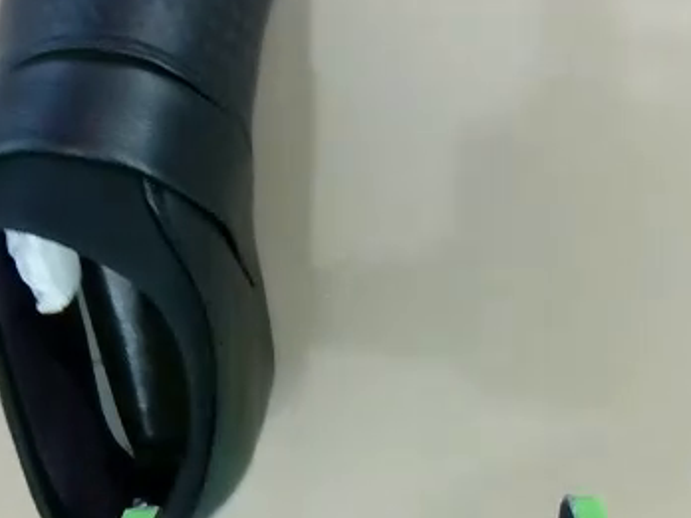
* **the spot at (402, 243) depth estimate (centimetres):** 23.3
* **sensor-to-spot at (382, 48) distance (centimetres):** 21.2
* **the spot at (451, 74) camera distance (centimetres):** 21.1
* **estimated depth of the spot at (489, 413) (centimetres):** 25.2
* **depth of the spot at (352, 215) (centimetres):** 23.3
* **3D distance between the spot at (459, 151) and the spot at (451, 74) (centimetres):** 2.4
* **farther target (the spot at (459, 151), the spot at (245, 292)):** spot at (459, 151)
